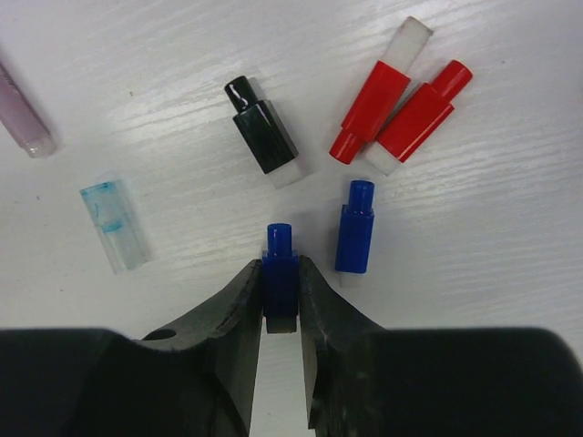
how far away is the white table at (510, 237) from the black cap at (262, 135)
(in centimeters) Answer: 9.9 centimeters
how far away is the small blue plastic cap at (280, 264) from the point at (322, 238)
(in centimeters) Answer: 2.2 centimeters
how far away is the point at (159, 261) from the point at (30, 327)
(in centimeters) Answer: 9.0 centimeters
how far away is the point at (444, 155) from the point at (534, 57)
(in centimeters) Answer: 3.9 centimeters
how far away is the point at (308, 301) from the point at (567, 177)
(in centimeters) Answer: 10.2 centimeters
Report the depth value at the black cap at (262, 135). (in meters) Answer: 0.124 meters
